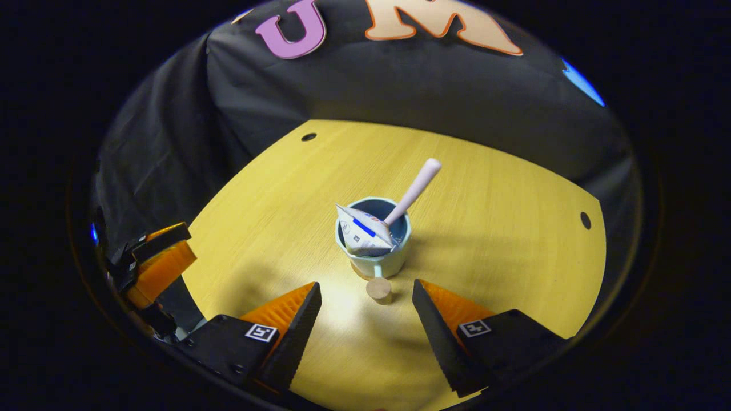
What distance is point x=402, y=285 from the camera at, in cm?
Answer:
It's 30.6 cm away.
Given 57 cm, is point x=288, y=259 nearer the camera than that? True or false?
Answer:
True.
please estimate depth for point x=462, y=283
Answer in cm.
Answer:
I'd estimate 28.2 cm.
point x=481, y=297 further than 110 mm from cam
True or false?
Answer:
True.
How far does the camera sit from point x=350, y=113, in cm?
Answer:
Roughly 58.6 cm.
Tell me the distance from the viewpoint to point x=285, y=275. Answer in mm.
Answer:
Roughly 342 mm.
